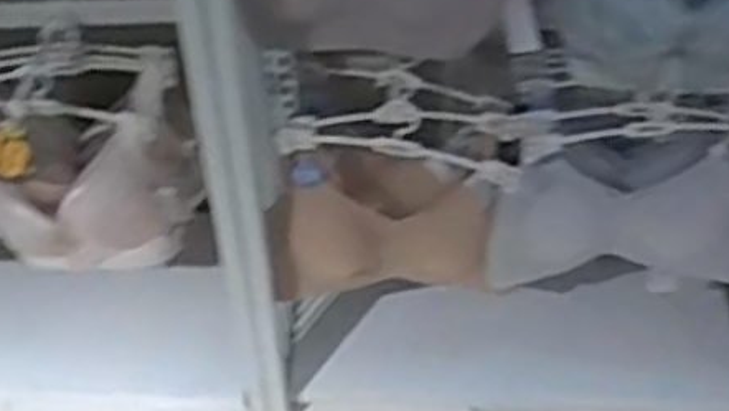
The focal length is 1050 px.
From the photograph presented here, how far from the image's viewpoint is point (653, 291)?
4.426 feet

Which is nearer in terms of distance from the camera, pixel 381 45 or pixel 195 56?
pixel 195 56

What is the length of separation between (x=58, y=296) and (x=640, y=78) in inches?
34.46

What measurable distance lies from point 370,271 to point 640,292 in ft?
1.122

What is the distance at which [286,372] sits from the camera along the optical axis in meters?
1.434

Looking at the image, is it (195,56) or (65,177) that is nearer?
(195,56)

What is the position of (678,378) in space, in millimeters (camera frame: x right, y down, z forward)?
(413, 229, 1404)

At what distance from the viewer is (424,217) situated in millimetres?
1277

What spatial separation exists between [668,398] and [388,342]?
378 millimetres

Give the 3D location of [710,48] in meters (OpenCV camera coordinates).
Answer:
(0.323, -0.146, 1.020)

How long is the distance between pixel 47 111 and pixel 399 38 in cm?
40.9

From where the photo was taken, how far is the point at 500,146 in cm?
119.3

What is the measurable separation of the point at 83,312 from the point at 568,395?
2.292 ft

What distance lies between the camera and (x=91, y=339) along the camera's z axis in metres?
1.527

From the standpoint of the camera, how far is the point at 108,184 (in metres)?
1.228

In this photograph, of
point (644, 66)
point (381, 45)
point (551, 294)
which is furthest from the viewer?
point (551, 294)

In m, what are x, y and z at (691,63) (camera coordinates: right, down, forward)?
(0.313, -0.135, 1.042)

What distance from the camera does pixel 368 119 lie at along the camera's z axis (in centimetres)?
120.7

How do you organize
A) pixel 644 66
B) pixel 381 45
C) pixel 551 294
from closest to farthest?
pixel 644 66, pixel 381 45, pixel 551 294

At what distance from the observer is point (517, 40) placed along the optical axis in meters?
1.157

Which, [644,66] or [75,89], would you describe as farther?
[75,89]

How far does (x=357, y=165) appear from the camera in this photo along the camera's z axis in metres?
1.263

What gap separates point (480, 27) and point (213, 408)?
2.390 feet
